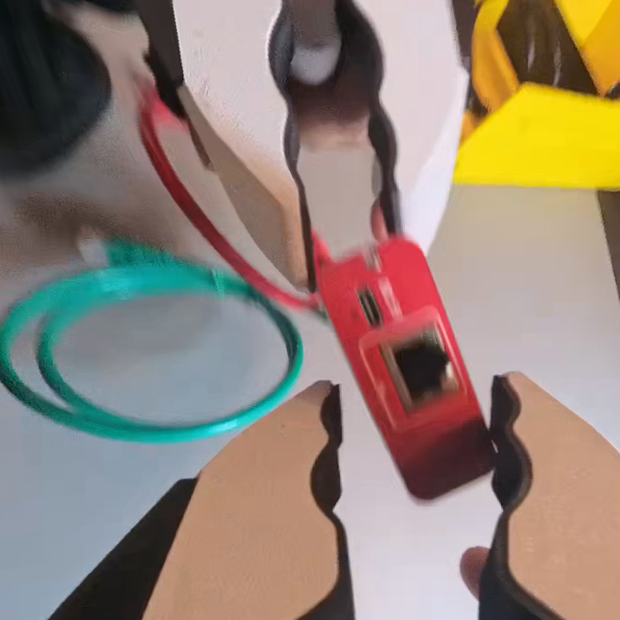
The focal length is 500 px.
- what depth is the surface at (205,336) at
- Its depth is about 32.0 cm.
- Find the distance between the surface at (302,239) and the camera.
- The depth is 13.9 cm.
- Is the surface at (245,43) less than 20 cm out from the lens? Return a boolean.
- true
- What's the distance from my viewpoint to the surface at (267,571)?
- Estimated at 7.1 cm.
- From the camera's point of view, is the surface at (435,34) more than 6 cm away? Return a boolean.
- true
